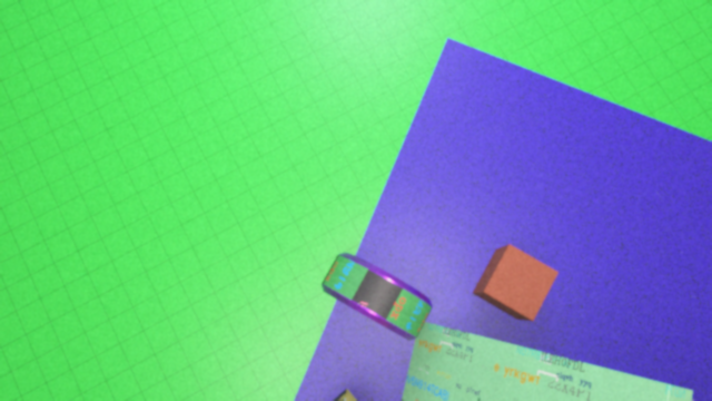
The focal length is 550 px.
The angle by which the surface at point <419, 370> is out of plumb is 27 degrees.
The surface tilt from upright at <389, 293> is 81 degrees.
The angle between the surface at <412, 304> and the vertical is 54 degrees.
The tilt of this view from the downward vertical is 11 degrees.
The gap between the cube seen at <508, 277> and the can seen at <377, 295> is 42 mm.
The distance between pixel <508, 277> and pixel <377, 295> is 114 mm.
